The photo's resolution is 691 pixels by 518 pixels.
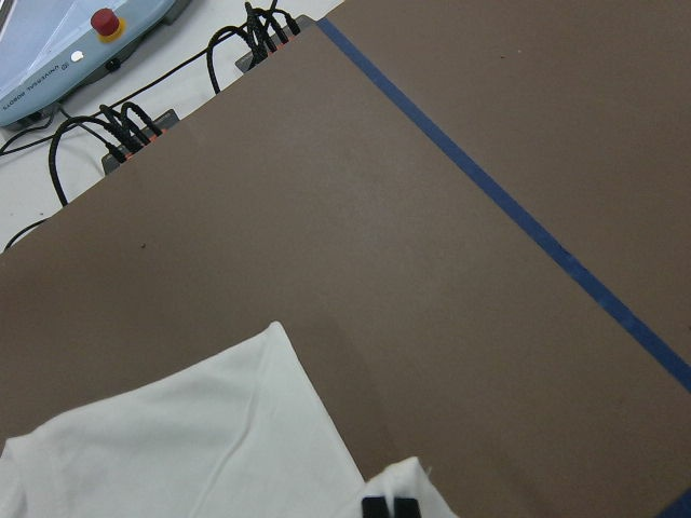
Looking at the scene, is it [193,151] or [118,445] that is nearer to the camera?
[118,445]

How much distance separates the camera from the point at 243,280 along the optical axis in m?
0.339

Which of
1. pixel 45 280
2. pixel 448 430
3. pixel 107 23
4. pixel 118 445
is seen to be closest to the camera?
pixel 448 430

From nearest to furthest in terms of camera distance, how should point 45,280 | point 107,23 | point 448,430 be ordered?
point 448,430 → point 45,280 → point 107,23

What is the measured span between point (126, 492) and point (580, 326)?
28.4 cm

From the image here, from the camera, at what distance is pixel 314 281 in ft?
1.072

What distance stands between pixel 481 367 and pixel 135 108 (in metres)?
0.392

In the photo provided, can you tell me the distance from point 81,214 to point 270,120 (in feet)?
0.543

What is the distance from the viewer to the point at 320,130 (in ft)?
1.222

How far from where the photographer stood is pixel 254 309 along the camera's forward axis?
329mm

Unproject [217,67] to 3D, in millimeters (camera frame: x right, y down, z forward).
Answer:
(-140, -207, 542)

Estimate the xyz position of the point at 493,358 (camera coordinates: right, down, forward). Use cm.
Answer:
(8.4, 5.8, 28.5)

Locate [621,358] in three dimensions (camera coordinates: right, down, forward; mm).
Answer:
(149, 55, 270)

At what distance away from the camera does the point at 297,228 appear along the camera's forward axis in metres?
0.345

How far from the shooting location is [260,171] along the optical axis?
370mm

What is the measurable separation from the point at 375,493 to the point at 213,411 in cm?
16.8

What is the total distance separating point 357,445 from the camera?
0.283 meters

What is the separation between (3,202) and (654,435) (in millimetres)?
640

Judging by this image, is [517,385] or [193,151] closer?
[517,385]

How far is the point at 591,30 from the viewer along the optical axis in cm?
35.2

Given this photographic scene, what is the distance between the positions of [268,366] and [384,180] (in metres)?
0.146

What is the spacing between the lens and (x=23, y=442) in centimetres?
32.8

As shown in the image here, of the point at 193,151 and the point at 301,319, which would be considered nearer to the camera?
the point at 301,319
